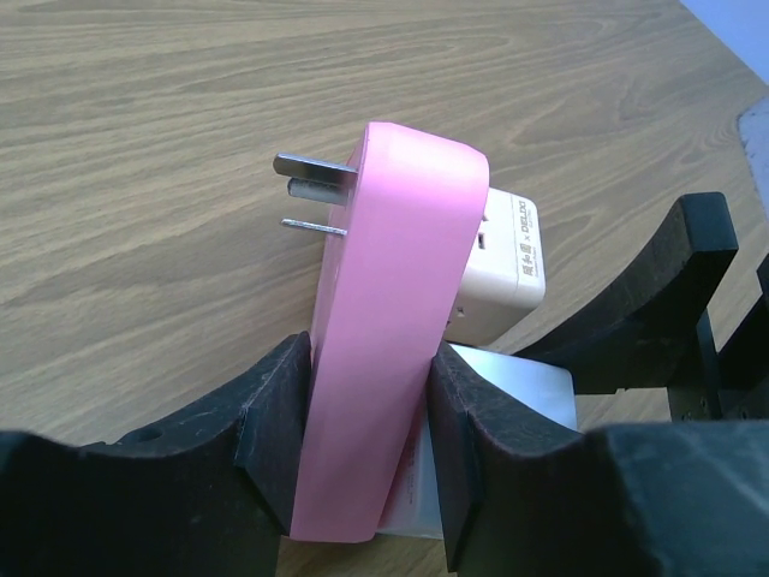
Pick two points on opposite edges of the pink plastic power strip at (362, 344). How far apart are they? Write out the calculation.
Physical size ≈ 12.7 cm
Edges: (298, 539), (432, 136)
Size in pixels = √((432 − 298)² + (539 − 136)²) = 425 px
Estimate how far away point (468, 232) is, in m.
0.118
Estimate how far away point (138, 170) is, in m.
0.219
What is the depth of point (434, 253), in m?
0.119
